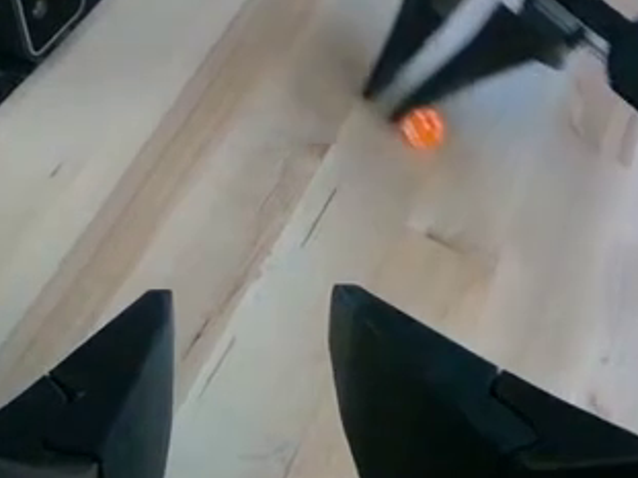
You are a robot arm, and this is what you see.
Prompt: Tell me how far it is between the point at (481, 208) and the point at (520, 280).
Options: 37 millimetres | 10 millimetres | 19 millimetres
Response: 37 millimetres

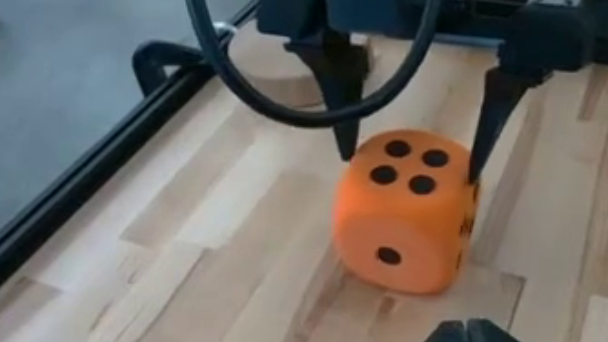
Prompt: Tell me how far it is between the point at (232, 311) and the point at (443, 251).
Options: 72 millimetres | 684 millimetres | 324 millimetres | 153 millimetres
Response: 153 millimetres

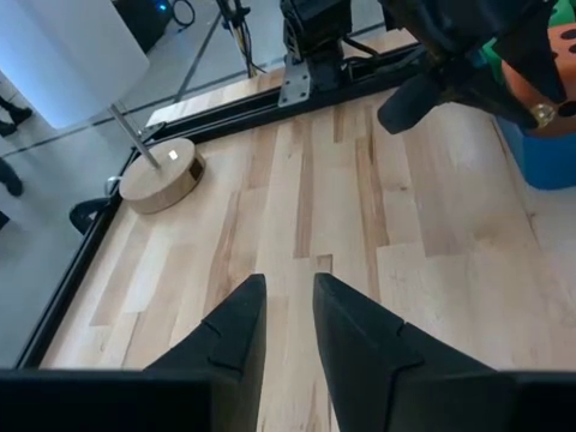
Prompt: Tell me how far it is between the point at (172, 111) and the point at (193, 45).
Options: 10654 millimetres | 18047 millimetres | 6290 millimetres | 3713 millimetres
Response: 3713 millimetres

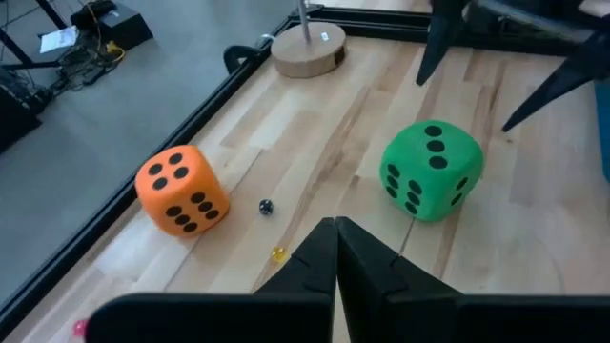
Prompt: Tell me how far it is between the point at (344, 90) and the point at (325, 126).
Options: 86 millimetres | 179 millimetres
Response: 86 millimetres

